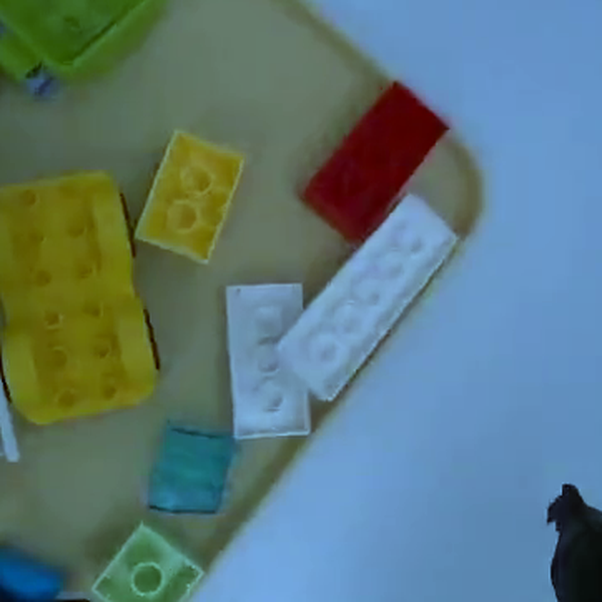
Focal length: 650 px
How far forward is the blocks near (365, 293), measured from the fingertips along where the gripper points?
Approximately 18.3 centimeters.

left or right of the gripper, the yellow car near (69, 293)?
Hmm, left.

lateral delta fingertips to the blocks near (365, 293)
About 5.4 centimeters right.

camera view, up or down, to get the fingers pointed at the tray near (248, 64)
Move up in the image.

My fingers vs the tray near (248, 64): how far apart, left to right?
It comes to 0.5 centimeters right.

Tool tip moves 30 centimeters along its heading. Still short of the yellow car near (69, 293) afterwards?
No

